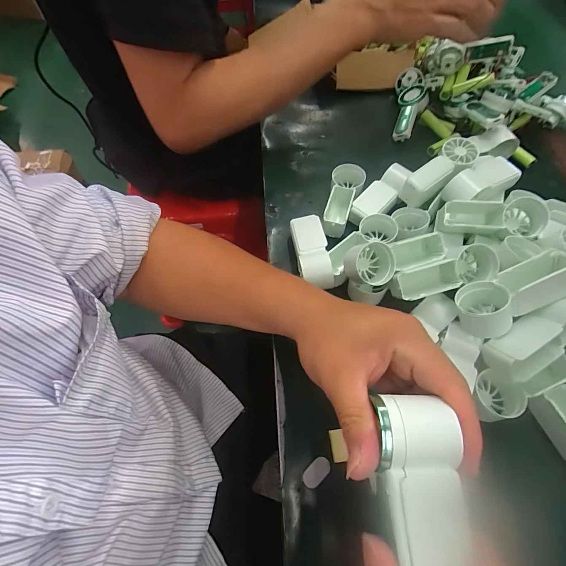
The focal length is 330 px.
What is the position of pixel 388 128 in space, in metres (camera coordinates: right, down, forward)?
(0.152, -0.224, 0.479)

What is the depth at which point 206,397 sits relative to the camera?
17.14 inches

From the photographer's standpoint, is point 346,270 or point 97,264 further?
point 346,270

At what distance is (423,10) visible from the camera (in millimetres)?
353

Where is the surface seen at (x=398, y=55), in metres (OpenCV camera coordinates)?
(0.177, -0.348, 0.506)

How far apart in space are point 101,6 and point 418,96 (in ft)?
1.330

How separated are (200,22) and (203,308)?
0.971 ft

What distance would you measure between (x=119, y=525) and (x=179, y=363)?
224 mm

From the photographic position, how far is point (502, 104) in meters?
0.428

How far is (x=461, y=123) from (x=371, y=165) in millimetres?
138

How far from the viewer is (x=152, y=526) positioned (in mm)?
258

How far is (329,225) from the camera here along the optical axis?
14.73 inches

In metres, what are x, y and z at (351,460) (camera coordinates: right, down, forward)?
(0.035, 0.090, 0.167)

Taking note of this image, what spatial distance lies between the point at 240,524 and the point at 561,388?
48.0 centimetres

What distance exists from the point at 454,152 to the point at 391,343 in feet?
0.916

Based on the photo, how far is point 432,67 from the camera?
49.8 centimetres

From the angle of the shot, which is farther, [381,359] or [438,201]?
[438,201]

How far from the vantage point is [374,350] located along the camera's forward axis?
0.202 metres

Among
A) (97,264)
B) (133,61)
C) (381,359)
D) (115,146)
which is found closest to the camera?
(381,359)

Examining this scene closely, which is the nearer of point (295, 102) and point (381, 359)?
point (381, 359)

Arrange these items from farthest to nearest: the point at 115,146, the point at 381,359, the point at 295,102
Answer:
the point at 115,146 > the point at 295,102 > the point at 381,359

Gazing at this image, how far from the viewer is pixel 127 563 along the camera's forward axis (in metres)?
0.240

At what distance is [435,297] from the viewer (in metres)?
0.308
